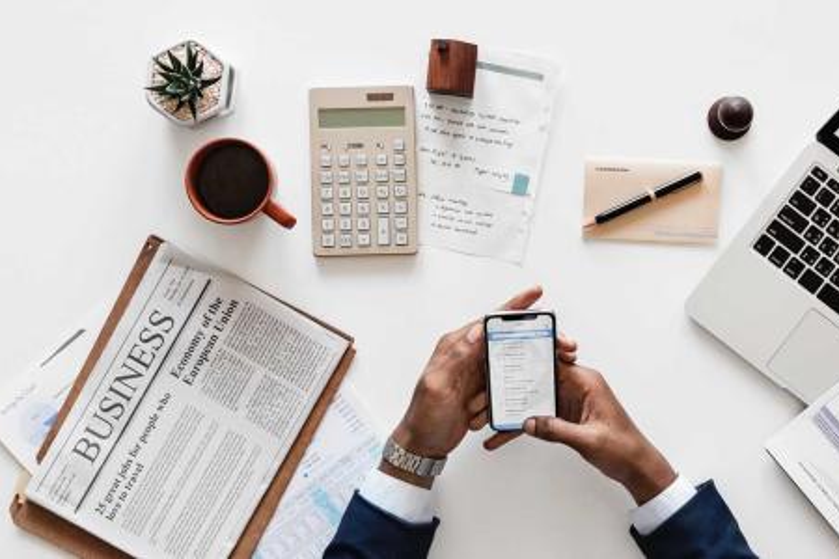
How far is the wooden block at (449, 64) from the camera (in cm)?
98.2
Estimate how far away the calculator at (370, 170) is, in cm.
99.7
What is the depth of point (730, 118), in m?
0.981
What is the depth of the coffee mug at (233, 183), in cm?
95.8
